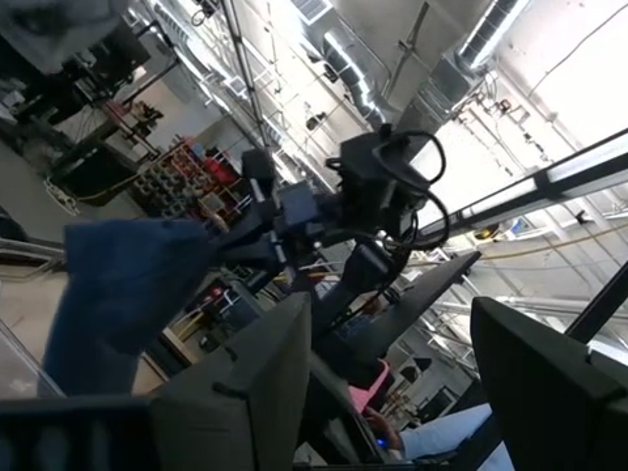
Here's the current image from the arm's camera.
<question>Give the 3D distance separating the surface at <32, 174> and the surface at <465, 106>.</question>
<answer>3.43 meters</answer>
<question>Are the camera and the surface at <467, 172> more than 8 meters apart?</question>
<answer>No</answer>
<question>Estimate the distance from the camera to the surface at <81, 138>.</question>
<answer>4.06 meters</answer>
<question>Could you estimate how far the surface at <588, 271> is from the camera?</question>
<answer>3.40 meters</answer>
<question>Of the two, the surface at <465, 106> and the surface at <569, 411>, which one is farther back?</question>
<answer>The surface at <465, 106></answer>
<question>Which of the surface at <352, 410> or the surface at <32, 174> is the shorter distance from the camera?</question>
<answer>The surface at <352, 410></answer>
